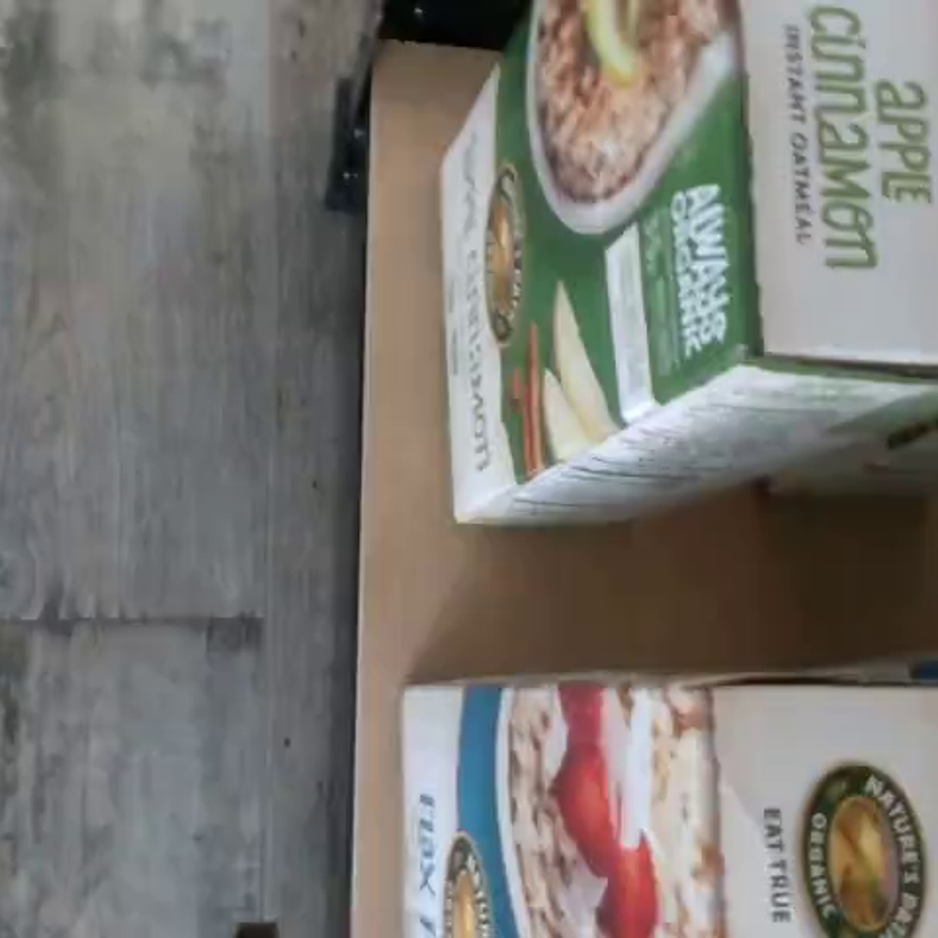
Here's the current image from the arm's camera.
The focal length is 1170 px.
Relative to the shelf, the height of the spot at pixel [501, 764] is 11.1 cm.
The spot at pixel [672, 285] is 18.3 cm above the shelf.
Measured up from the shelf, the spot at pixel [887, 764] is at 20.3 cm.
